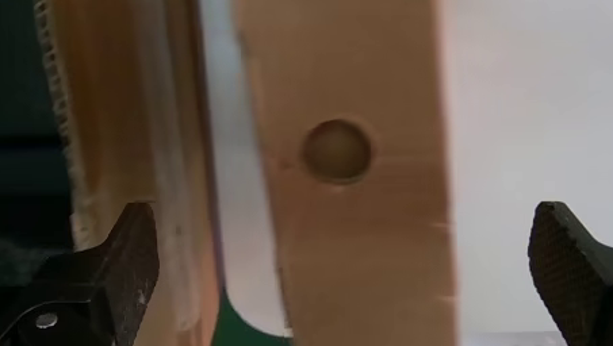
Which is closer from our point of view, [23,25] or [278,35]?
[278,35]

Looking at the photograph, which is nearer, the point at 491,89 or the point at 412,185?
the point at 412,185

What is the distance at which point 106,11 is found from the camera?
237 millimetres

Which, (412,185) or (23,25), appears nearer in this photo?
(412,185)

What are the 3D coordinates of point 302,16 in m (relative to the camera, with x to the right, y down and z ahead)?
(-0.001, -0.043, 0.163)

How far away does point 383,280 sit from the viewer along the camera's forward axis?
0.20 meters

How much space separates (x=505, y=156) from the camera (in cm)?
41.9

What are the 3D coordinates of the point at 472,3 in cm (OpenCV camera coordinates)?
(10.3, -10.5, 37.0)

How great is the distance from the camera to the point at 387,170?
18.2 centimetres

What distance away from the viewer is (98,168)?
0.747 ft

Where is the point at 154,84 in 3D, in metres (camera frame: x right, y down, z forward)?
(-0.077, -0.045, 0.299)

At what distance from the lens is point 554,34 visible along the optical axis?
14.90 inches

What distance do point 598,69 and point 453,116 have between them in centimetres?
9.7

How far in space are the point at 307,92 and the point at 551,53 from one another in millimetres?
270

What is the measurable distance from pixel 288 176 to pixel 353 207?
0.02 meters

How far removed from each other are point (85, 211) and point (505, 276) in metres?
0.35

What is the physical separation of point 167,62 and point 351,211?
0.18 metres

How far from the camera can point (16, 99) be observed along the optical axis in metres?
0.47

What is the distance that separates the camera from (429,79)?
0.17 metres

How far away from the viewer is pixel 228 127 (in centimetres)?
40.8

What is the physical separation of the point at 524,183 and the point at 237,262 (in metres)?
0.22
